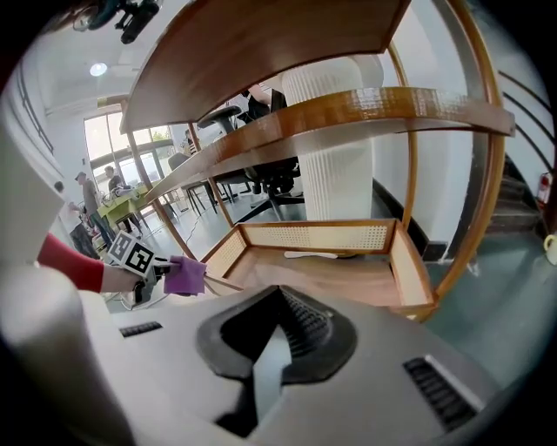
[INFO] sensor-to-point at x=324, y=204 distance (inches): 19
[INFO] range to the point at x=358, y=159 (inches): 14
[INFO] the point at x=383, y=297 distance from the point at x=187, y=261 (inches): 24
